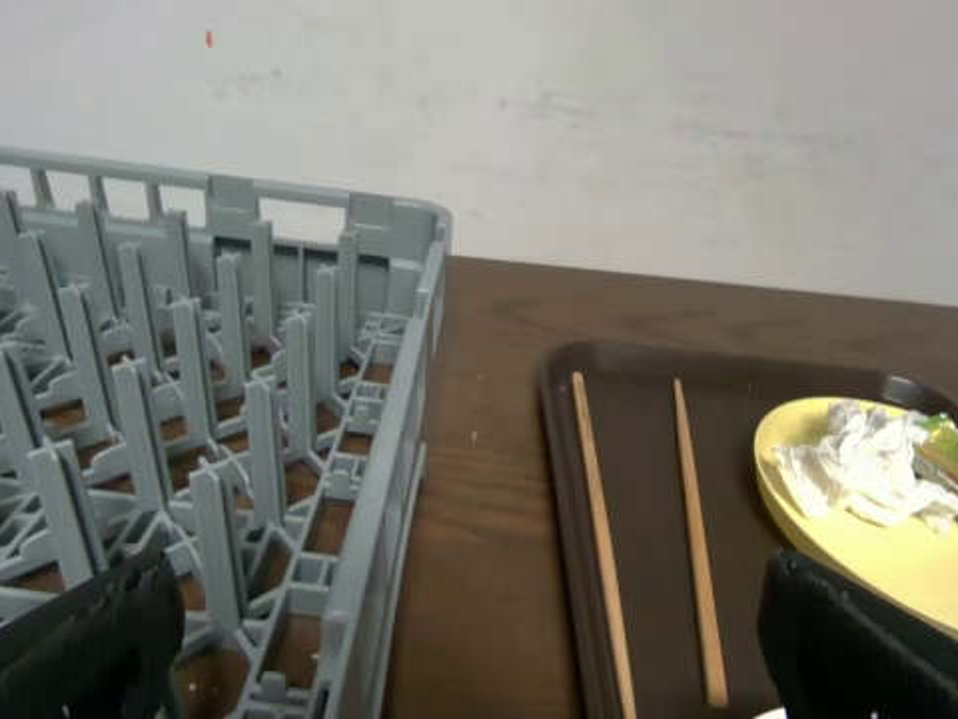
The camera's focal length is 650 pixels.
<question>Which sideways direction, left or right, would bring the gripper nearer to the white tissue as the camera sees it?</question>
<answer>right</answer>
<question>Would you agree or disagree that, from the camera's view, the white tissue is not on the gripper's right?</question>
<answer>disagree</answer>
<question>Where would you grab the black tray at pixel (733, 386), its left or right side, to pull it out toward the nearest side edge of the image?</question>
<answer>right</answer>
